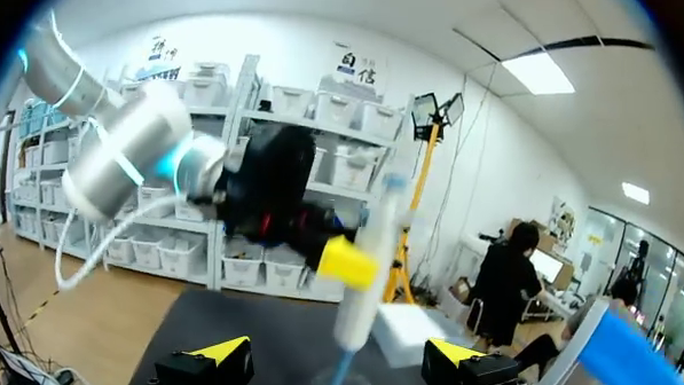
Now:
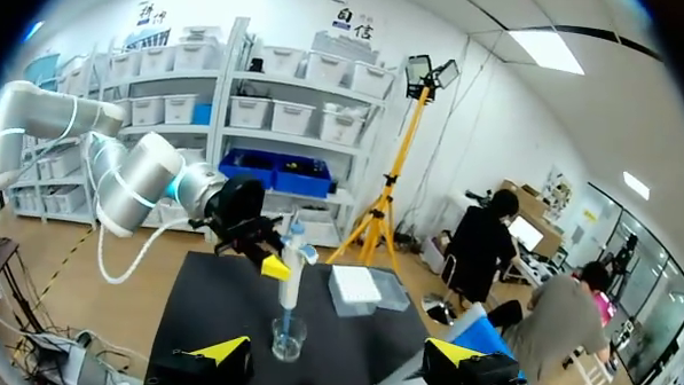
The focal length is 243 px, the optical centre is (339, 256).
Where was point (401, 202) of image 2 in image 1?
[414, 253]
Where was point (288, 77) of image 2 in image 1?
[298, 118]
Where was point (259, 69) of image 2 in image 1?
[268, 110]
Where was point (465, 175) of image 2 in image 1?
[476, 218]
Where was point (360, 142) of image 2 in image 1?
[372, 188]
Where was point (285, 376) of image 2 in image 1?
out of view
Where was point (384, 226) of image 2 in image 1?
[402, 276]
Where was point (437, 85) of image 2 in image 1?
[445, 122]
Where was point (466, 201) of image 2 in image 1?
[481, 243]
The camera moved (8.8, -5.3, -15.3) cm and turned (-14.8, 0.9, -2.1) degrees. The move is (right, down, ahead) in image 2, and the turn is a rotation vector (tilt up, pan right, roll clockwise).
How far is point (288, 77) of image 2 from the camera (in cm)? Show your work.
Match in image 1: (298, 118)
Lens distortion: too large to triangulate
Estimated depth ≈ 126.6 cm
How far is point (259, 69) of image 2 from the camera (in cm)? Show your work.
Match in image 1: (268, 110)
Lens distortion: too large to triangulate
Estimated depth ≈ 135.6 cm
